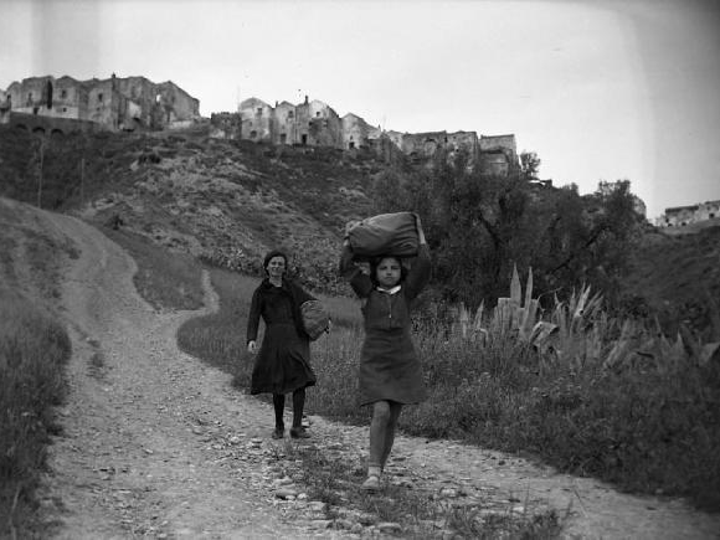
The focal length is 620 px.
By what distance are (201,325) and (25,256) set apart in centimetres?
1078

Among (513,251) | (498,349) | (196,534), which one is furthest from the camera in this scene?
(513,251)

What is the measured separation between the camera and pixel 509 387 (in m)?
7.53

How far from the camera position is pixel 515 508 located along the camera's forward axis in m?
4.55

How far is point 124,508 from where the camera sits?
172 inches

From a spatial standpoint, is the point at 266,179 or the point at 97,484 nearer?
the point at 97,484

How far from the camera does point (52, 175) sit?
61.3 m

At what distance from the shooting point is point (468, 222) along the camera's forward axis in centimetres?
1711

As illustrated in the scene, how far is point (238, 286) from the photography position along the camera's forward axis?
28545 millimetres

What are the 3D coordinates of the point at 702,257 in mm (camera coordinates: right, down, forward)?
(2889, -105, 5271)

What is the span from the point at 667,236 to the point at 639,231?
358cm

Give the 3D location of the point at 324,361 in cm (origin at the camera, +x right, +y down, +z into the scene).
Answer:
(-60, 157, 1061)

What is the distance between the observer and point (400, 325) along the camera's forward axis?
5.33 metres

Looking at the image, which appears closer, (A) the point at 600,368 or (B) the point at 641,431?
(B) the point at 641,431

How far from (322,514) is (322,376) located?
5438 mm

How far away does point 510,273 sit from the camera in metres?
16.4

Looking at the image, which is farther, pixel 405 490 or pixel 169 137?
pixel 169 137

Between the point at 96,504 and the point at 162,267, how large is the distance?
25.9m

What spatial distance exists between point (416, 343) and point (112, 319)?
12.3 meters

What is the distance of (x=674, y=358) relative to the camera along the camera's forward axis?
15.7 feet

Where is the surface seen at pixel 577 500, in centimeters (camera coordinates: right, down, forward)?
(155, 164, 443)

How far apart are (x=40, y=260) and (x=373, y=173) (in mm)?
48049

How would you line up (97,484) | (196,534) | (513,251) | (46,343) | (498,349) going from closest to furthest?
(196,534)
(97,484)
(498,349)
(46,343)
(513,251)
